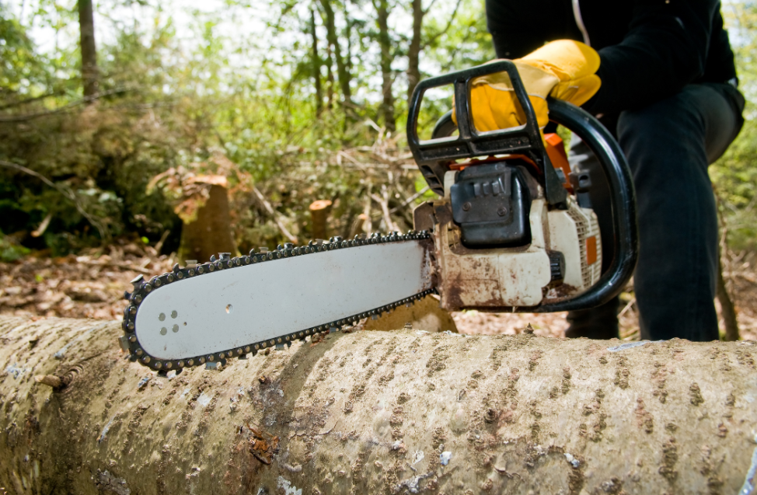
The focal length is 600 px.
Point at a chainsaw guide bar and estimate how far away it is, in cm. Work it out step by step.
Pixel: (270, 298)
Endpoints: (121, 338), (431, 261)
Size in pixels = √((431 − 121)² + (338 − 261)²) = 319 px
Physical size ≈ 33.7 cm
Depth = focal length × physical size ÷ size in pixels = 600 × 33.7 ÷ 319 = 63.4 cm
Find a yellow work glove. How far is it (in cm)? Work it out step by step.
Pixel: (538, 81)
Endpoints: (454, 120), (598, 57)
Size in pixels = √((598 − 454)² + (120 − 57)²) = 157 px
Physical size ≈ 19.6 cm
Depth = focal length × physical size ÷ size in pixels = 600 × 19.6 ÷ 157 = 74.9 cm
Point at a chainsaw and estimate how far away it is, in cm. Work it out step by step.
Pixel: (446, 251)
Endpoints: (120, 340), (629, 173)
Size in pixels = √((629 − 120)² + (340 − 173)²) = 536 px
Physical size ≈ 64.3 cm
Depth = focal length × physical size ÷ size in pixels = 600 × 64.3 ÷ 536 = 72.0 cm
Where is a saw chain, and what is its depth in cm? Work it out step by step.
Pixel: (240, 263)
Endpoints: (119, 339), (429, 237)
Size in pixels = √((429 − 119)² + (339 − 237)²) = 326 px
Physical size ≈ 33.0 cm
Depth = focal length × physical size ÷ size in pixels = 600 × 33.0 ÷ 326 = 60.7 cm
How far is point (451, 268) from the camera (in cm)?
76.6
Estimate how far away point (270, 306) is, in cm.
63.4
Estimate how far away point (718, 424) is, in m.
0.421
